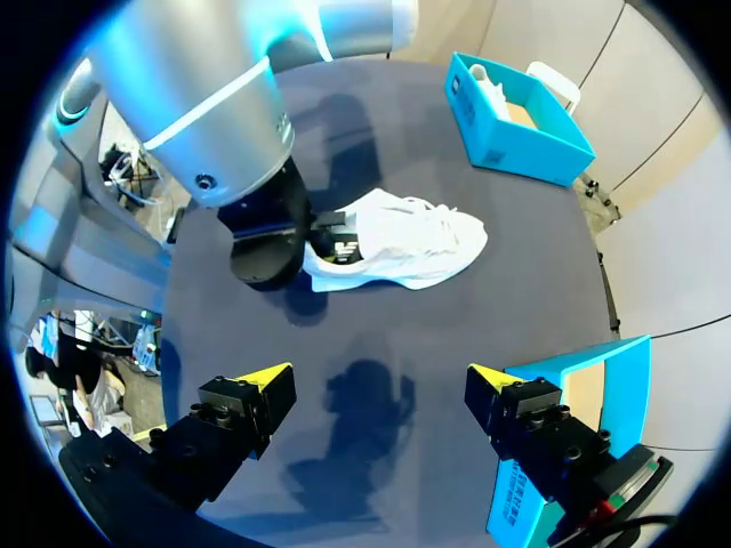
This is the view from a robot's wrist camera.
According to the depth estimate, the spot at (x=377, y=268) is 303 mm from the camera.
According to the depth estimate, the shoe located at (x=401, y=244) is 281 mm from the camera.
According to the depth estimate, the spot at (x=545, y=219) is 427 mm from the camera.
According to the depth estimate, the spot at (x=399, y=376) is 335 mm from the camera.
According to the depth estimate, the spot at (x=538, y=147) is 360 mm from the camera.
